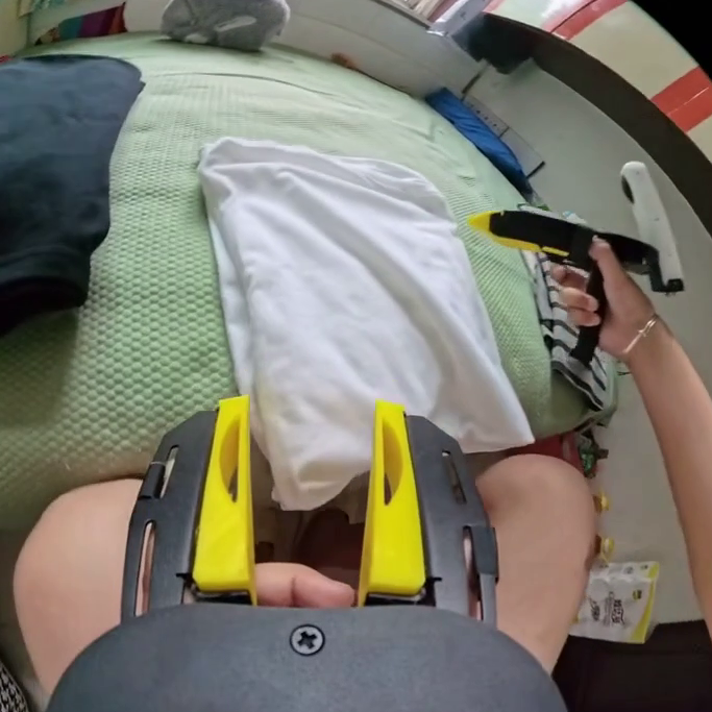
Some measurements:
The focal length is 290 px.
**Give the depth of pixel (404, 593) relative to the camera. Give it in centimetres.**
Approximately 5.3 cm

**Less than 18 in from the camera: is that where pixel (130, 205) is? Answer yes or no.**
Yes

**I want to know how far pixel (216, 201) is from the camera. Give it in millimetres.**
Approximately 225 mm

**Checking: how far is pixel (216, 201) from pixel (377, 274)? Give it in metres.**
Approximately 0.156 m

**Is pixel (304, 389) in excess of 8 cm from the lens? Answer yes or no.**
Yes

